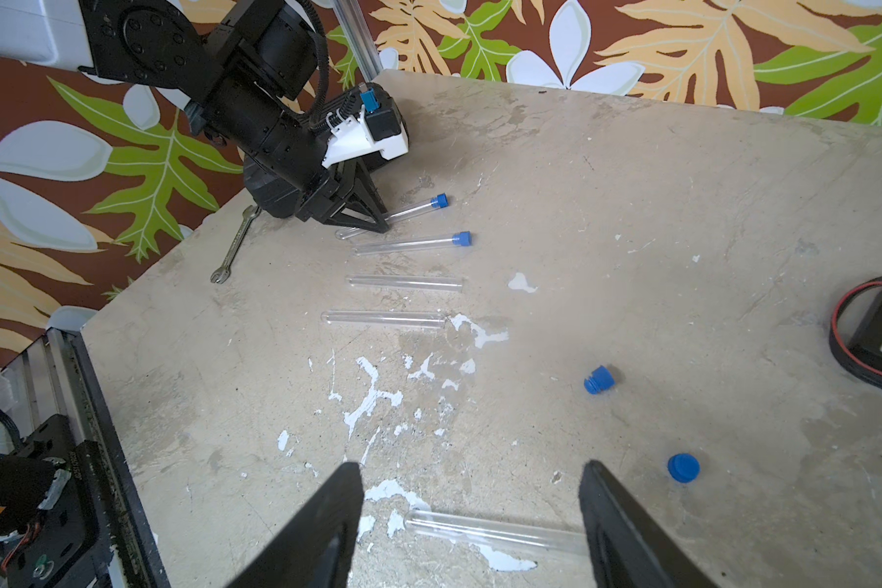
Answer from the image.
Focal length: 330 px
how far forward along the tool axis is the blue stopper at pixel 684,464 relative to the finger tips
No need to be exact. 9 cm.
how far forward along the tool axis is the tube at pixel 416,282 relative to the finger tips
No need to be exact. 27 cm.
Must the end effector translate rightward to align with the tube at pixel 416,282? No.
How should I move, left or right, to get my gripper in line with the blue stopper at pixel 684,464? Right.
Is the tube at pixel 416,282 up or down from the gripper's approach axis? Down.
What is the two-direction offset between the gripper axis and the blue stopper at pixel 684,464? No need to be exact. Right 14 cm and down 10 cm.
